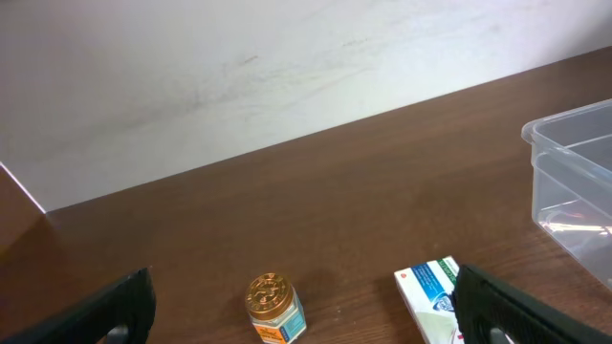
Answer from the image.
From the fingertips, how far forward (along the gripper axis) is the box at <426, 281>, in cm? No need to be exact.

11 cm

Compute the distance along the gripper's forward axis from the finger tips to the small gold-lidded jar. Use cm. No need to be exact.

9 cm

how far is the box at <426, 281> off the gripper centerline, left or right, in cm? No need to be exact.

right 10 cm

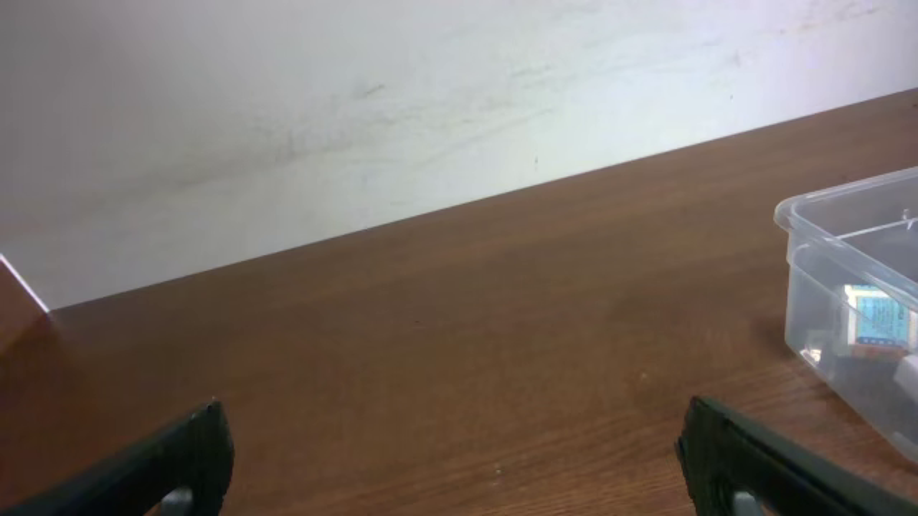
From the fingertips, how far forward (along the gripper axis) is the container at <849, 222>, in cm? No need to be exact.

19 cm

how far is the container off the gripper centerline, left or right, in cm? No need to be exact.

right 23 cm

